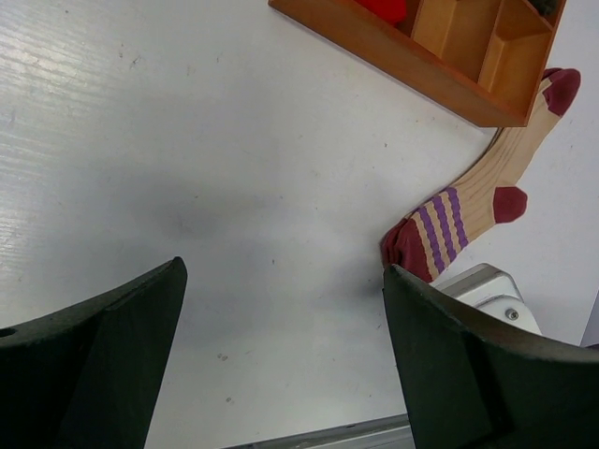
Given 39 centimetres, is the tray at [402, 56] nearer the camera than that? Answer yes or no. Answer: Yes.
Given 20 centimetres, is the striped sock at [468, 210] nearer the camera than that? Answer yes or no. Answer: No.
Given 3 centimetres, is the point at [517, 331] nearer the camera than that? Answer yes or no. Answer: No.
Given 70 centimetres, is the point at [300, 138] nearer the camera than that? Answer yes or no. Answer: Yes.
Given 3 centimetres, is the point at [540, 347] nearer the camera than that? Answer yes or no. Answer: No.
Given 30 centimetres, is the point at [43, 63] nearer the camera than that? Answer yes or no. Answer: Yes.
